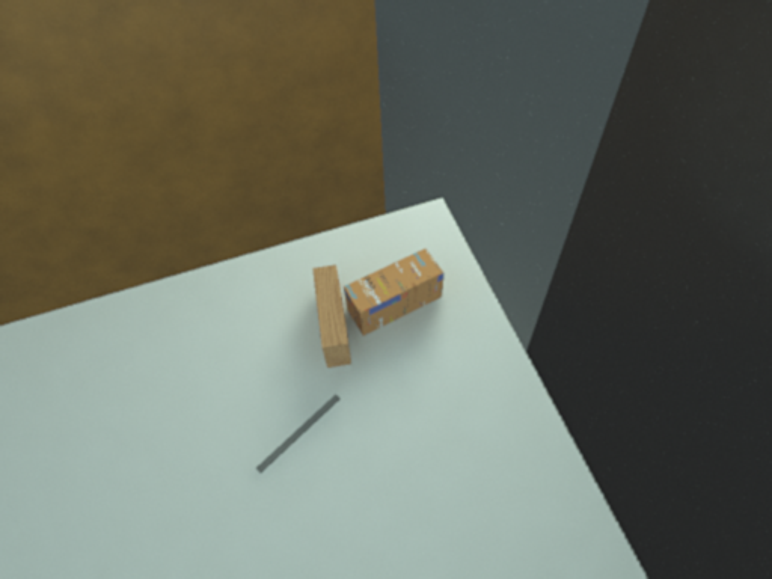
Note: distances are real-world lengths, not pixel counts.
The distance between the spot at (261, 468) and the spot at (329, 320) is 19.6 centimeters.
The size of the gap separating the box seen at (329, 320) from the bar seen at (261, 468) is 3.9 centimeters.
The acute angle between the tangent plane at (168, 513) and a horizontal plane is 0°.
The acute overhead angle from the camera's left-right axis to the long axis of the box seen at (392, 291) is 29°.
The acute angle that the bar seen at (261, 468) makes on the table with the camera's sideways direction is 46°.
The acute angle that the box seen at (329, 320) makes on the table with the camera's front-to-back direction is 6°.
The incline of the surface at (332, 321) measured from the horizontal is 0°.
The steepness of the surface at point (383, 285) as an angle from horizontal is 0°.
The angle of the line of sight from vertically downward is 33°.
